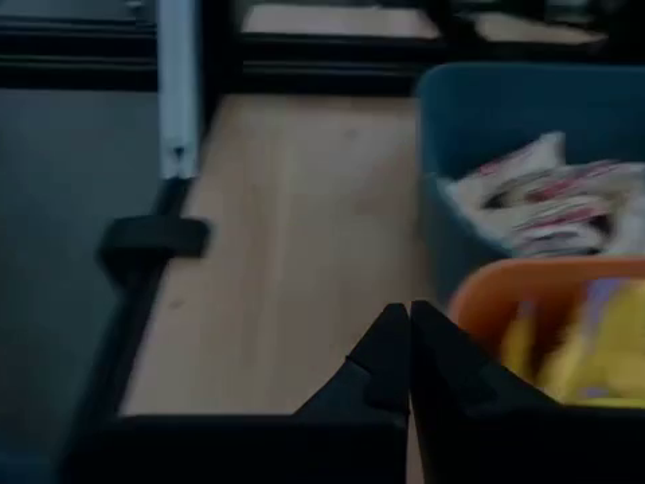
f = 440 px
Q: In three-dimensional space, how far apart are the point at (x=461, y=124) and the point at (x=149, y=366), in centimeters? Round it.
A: 22 cm.
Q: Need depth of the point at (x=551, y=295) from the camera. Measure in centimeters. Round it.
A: 16 cm.
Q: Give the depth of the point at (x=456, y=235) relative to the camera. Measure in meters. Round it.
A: 0.18 m.
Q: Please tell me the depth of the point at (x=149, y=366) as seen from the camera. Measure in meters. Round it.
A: 0.21 m.
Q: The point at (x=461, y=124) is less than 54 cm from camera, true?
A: Yes.
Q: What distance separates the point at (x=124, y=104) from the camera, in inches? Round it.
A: 14 in.
